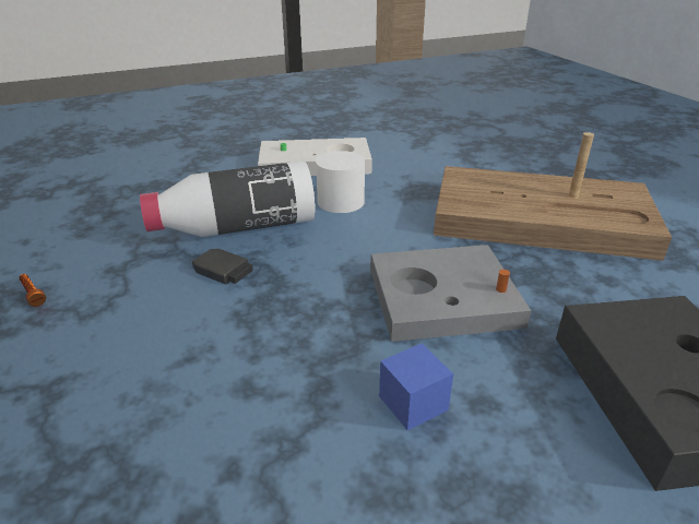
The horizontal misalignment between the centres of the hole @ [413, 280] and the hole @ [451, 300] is 1.3 in.
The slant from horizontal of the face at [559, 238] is 90 degrees.
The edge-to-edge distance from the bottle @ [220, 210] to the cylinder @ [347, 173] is 0.5 in.
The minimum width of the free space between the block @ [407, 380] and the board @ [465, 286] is 1.3 in.
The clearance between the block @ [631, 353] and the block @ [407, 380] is 3.3 in.
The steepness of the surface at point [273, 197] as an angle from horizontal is 66 degrees.
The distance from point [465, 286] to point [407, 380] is 4.3 in.
